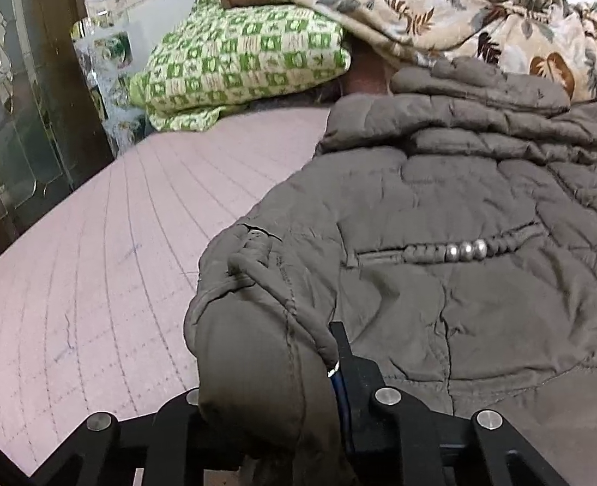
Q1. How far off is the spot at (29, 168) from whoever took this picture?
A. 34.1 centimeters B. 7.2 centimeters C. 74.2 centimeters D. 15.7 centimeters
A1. C. 74.2 centimeters

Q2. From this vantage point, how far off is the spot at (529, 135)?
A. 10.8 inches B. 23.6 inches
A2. A. 10.8 inches

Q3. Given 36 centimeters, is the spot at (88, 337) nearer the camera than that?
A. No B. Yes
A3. B. Yes

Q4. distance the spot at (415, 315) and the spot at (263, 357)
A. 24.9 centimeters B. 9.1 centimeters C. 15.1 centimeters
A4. B. 9.1 centimeters

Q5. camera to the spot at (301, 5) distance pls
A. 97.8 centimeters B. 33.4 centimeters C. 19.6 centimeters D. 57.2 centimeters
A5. D. 57.2 centimeters

